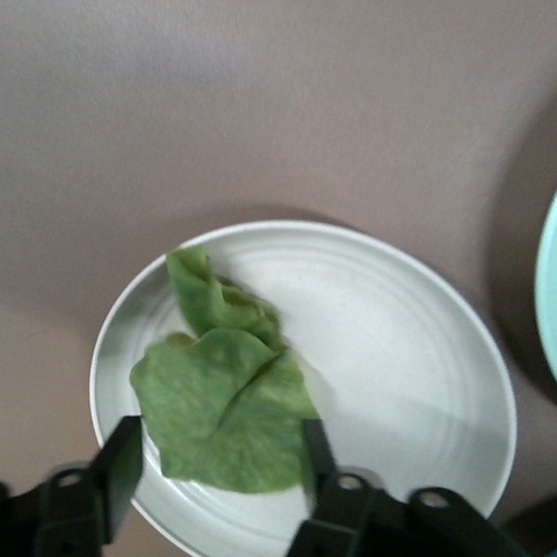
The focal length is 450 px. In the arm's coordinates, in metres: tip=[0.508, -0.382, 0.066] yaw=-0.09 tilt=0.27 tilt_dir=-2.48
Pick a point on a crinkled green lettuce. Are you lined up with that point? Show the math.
Crinkled green lettuce: at (224, 399)
Going straight down, the gripper lands at: (247, 389)
Error right in the image ≈ -0.012 m
Error up in the image ≈ -0.008 m
Image right, in the arm's axes = (cos(yaw), sin(yaw)) = (cos(-0.09), sin(-0.09)) = (0.996, -0.090)
Image up, in the arm's axes = (-sin(yaw), cos(yaw)) = (0.090, 0.996)
Move = error right * image right + error up * image up = -0.012 * (0.996, -0.090) + (-0.008) * (0.090, 0.996) = (-0.013, -0.007) m
Goal = tip + move = (0.508, -0.382) + (-0.013, -0.007) = (0.495, -0.389) m
Length of the move = sqrt((-0.013)^2 + (-0.007)^2) = 0.015 m
Lined up (within 0.02 m)? 0.015 < 0.02, so yes
